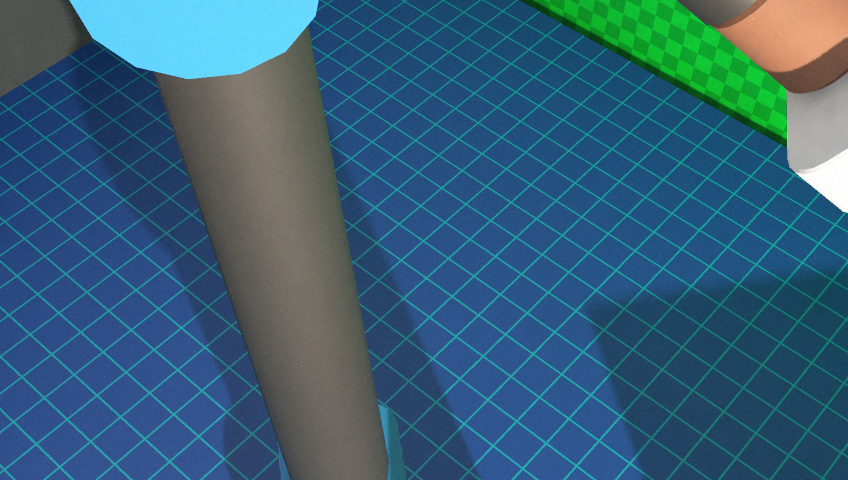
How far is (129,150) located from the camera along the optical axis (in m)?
0.826

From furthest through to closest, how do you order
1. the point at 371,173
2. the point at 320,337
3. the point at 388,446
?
the point at 371,173 > the point at 388,446 > the point at 320,337

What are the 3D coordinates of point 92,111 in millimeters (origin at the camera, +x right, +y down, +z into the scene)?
(-248, -96, 850)

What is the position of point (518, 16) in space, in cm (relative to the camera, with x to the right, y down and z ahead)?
(7.7, -18.2, 92.6)

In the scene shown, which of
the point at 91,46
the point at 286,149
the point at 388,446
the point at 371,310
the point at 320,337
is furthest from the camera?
the point at 91,46

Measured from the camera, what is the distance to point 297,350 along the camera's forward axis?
0.403 meters

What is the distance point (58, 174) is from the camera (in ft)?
2.657

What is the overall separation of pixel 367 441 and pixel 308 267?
0.128 metres

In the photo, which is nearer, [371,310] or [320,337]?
[320,337]

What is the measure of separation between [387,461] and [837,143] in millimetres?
245

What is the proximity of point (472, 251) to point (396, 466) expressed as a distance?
265 millimetres

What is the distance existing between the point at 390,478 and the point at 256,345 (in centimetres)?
13.9

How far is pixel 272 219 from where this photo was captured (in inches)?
13.65

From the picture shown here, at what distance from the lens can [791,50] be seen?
39.9 centimetres

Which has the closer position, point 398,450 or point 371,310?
point 398,450

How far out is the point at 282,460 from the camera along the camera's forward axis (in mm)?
537

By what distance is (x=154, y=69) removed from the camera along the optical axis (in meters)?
0.282

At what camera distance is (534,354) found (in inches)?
28.29

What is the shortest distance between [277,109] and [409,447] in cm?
39.5

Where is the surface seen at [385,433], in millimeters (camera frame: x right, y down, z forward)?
(-18, 91, 535)

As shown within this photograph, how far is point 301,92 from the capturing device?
12.62 inches

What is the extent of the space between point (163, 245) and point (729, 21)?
0.473 meters

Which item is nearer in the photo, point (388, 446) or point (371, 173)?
point (388, 446)
